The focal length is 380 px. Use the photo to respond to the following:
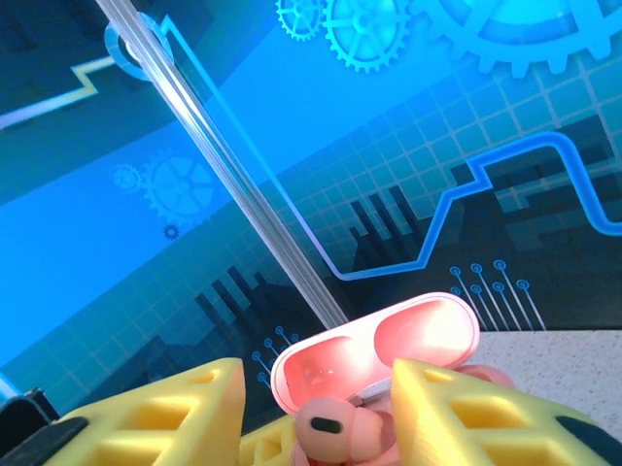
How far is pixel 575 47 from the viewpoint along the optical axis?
37.7cm

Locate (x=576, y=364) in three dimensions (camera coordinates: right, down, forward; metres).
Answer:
(0.348, 0.168, 0.495)

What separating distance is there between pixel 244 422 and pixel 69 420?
0.74 m

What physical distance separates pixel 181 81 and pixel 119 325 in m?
0.47

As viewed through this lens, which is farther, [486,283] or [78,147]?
[78,147]

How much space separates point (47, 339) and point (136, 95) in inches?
17.71

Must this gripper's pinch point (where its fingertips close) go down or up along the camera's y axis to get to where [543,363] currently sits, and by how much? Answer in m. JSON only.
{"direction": "down", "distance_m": 0.142}

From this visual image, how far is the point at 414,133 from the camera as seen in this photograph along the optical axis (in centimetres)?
53.2

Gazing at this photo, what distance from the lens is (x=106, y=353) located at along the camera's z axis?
0.61 meters

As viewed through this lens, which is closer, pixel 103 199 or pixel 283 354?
pixel 283 354

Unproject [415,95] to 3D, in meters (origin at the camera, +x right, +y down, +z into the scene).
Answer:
(0.136, -0.187, 0.501)

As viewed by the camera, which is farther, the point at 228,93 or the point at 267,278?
the point at 267,278

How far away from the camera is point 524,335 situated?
58.7 centimetres

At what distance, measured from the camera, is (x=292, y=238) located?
0.83m

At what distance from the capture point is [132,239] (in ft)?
2.18

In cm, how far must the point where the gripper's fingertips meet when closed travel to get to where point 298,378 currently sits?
1.8

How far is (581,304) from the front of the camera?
519mm

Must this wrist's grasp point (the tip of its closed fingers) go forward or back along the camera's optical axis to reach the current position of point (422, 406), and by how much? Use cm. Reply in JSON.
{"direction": "back", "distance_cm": 2.3}

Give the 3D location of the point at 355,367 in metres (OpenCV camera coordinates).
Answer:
(0.012, 0.037, 0.107)

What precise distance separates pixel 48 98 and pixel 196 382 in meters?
0.72

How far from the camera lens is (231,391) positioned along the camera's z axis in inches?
3.25

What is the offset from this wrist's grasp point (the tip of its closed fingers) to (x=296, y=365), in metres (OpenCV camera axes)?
(-0.006, 0.002, 0.016)

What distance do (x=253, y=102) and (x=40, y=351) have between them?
52.0 centimetres

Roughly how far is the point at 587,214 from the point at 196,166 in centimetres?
65.3

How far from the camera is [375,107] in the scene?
0.54 metres

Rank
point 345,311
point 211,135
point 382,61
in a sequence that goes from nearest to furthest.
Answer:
point 382,61 < point 211,135 < point 345,311

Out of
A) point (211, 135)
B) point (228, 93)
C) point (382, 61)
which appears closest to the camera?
point (382, 61)
